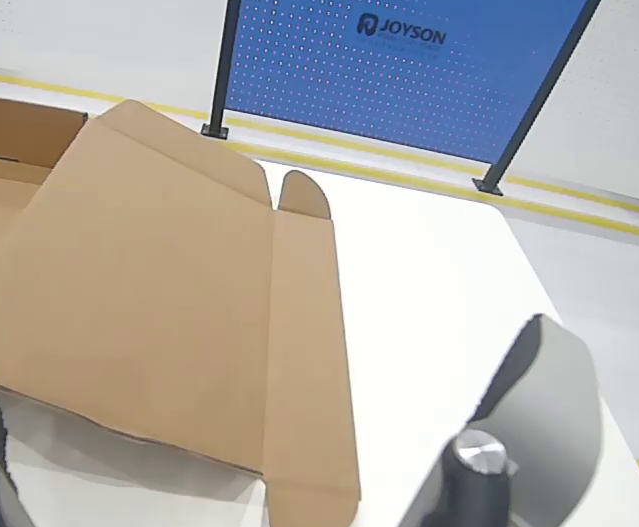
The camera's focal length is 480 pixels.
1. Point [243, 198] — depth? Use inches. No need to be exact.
20 in
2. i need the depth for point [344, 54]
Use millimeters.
2369 mm
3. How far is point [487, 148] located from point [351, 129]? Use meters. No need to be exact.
0.70 m
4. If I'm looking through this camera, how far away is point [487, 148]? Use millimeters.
2704 mm
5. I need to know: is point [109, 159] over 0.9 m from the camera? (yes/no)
no
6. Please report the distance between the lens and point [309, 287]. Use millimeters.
438 mm
